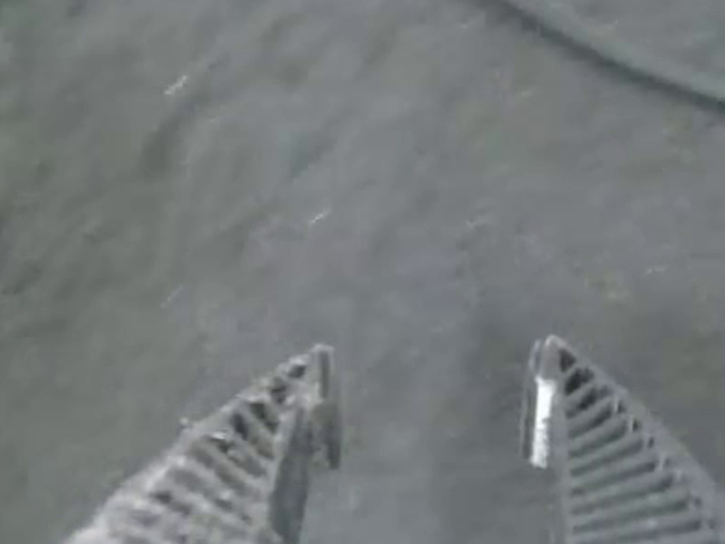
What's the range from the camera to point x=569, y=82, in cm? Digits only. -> 16.0
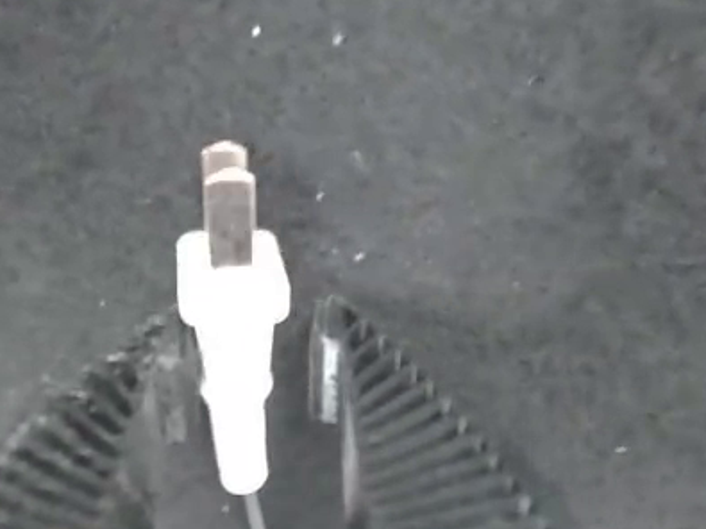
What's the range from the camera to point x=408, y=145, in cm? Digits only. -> 12.1
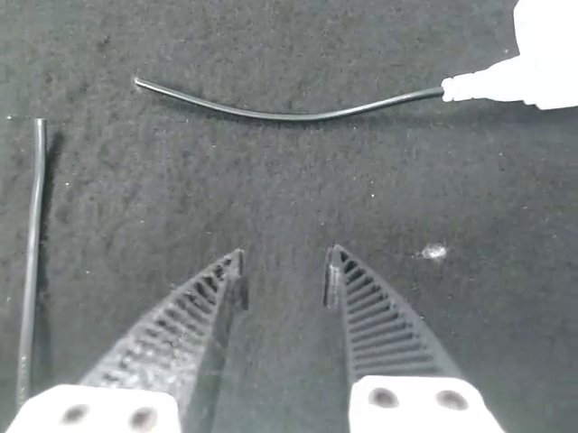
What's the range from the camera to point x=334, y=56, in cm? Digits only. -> 17.8
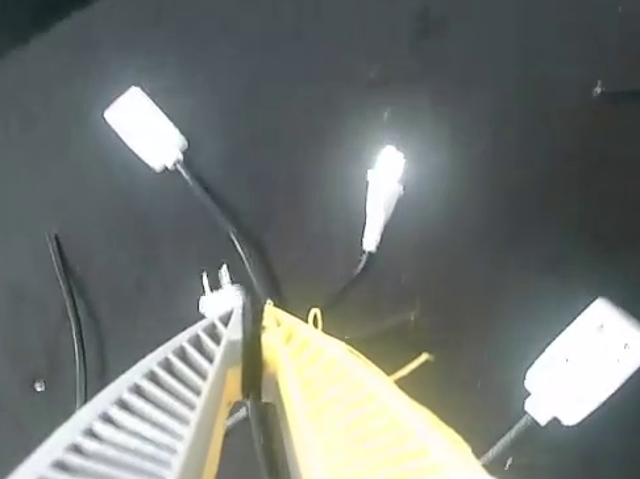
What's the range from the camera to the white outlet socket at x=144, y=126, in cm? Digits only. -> 40.1
